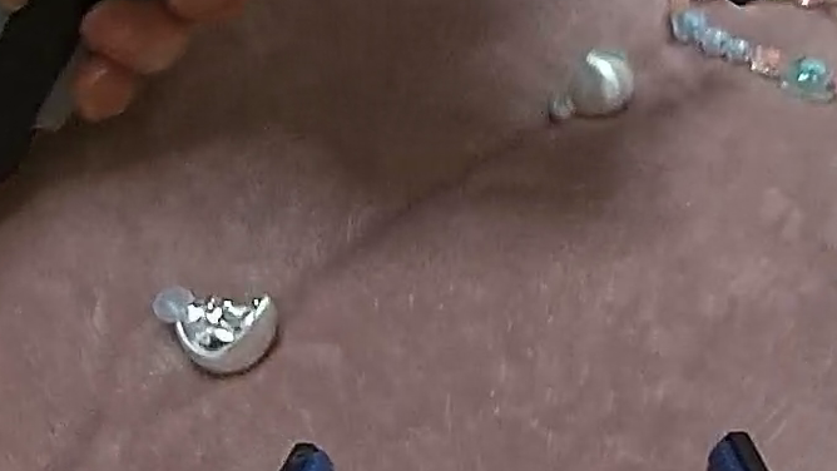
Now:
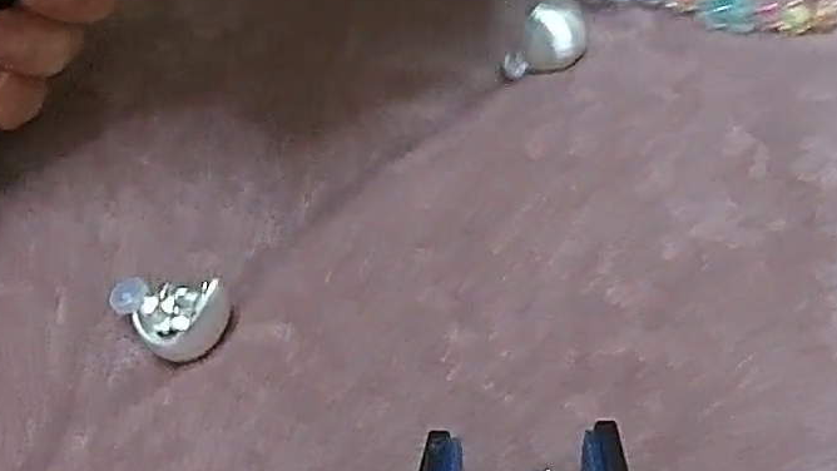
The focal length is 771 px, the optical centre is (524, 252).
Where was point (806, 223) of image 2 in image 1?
[834, 286]
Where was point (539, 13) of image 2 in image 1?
[591, 58]
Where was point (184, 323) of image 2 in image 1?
[230, 337]
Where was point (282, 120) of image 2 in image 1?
[333, 143]
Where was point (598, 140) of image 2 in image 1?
[642, 191]
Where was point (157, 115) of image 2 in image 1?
[206, 125]
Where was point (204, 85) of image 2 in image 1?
[255, 100]
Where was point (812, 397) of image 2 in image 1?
[834, 451]
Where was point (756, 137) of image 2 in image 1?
[790, 199]
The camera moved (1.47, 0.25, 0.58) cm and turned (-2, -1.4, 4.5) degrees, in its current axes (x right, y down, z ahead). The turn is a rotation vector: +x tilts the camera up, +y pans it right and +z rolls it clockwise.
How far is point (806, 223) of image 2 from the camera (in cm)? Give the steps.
Same point in image 1: (834, 286)
Lens distortion: too large to triangulate
Depth by eye ≈ 16.4 cm
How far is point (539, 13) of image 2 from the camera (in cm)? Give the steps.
Same point in image 1: (591, 58)
Lens distortion: too large to triangulate
Depth by eye ≈ 19.9 cm
